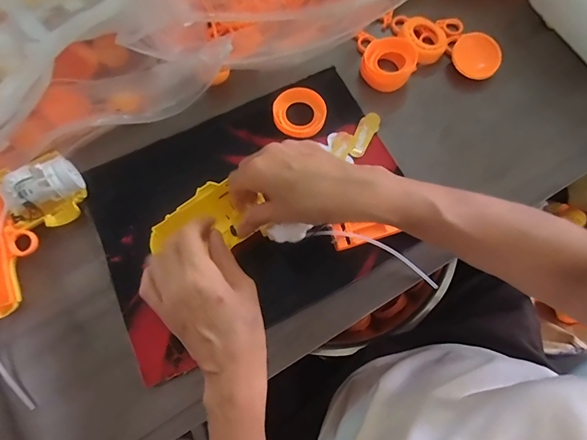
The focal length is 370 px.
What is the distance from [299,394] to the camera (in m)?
0.451

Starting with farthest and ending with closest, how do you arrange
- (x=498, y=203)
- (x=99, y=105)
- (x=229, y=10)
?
1. (x=99, y=105)
2. (x=229, y=10)
3. (x=498, y=203)

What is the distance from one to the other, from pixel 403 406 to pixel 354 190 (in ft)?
0.693

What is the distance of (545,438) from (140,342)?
1.030 feet

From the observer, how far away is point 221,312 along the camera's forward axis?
0.892ft

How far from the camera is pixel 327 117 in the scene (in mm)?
417

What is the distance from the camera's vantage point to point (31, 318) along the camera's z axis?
355mm

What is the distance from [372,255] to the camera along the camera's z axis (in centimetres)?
37.2

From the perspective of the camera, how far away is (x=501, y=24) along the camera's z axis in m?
0.487

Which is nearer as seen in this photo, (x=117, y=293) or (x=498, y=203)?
(x=498, y=203)

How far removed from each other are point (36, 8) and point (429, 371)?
531 mm

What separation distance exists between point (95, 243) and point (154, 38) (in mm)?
216

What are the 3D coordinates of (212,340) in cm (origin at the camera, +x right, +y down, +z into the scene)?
(-5.9, 8.8, 27.1)

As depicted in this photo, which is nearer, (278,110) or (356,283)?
(356,283)

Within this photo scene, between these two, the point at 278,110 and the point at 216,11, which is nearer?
the point at 216,11

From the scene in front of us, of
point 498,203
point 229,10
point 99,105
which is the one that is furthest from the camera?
point 99,105

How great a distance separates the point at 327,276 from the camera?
365mm

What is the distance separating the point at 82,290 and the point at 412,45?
0.438 metres

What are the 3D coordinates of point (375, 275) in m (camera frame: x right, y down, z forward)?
(0.082, 0.055, 0.372)

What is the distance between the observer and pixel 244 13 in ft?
1.170

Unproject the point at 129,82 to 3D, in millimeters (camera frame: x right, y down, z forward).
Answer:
(-171, -143, 387)

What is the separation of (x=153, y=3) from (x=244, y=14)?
0.281ft

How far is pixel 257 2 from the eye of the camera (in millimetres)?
349
